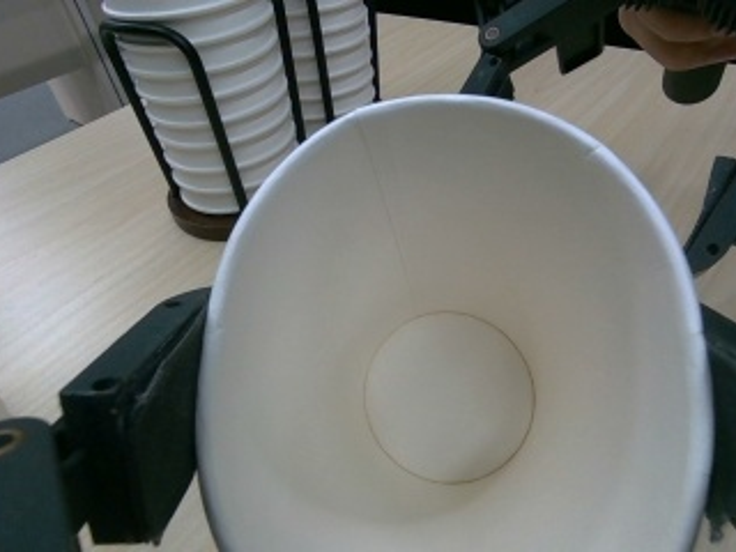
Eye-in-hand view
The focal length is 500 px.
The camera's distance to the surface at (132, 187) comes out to 389 mm.
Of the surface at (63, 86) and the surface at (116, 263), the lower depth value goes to the surface at (116, 263).
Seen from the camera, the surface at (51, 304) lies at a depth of 300 mm.
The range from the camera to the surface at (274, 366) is 94 mm.
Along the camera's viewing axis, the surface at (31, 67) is 1505 mm out.
